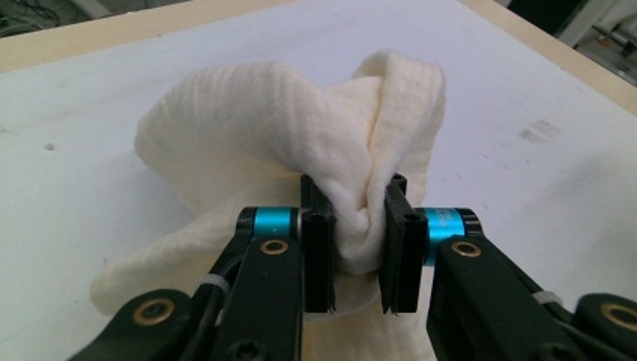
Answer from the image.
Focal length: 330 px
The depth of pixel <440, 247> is 7.2 centimetres.
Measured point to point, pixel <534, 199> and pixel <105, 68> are 38.2 centimetres apart.
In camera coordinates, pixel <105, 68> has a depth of 27.8 centimetres.
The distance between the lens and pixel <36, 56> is 27.6 centimetres.
